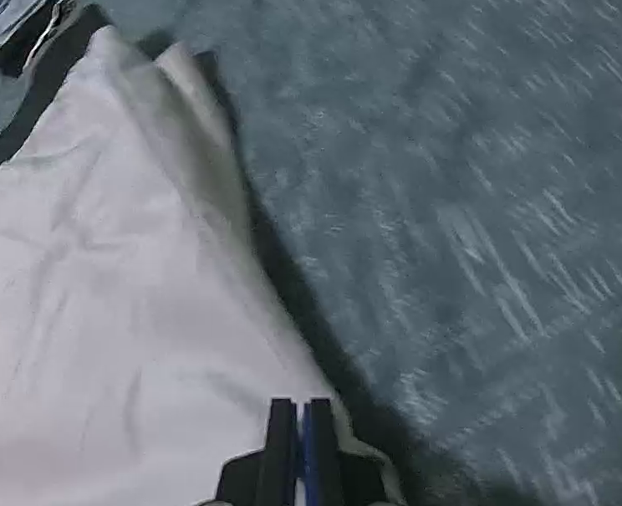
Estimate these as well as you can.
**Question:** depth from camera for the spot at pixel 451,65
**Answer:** In this image, the depth of the spot at pixel 451,65 is roughly 7.0 inches.

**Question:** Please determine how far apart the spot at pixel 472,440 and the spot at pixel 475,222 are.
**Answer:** The distance of the spot at pixel 472,440 from the spot at pixel 475,222 is about 2.5 inches.

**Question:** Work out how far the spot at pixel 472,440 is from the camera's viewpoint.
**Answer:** The spot at pixel 472,440 lies at roughly 4.5 inches from the camera.

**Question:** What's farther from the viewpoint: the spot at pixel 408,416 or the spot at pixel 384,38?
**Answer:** Looking at the spot at pixel 408,416 and the spot at pixel 384,38, the one further back is the spot at pixel 384,38.

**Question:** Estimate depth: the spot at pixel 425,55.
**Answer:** From the lens, the spot at pixel 425,55 is about 7.4 inches away.

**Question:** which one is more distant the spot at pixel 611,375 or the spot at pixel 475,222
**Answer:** Out of the spot at pixel 611,375 and the spot at pixel 475,222, the one further from the camera is the spot at pixel 475,222.

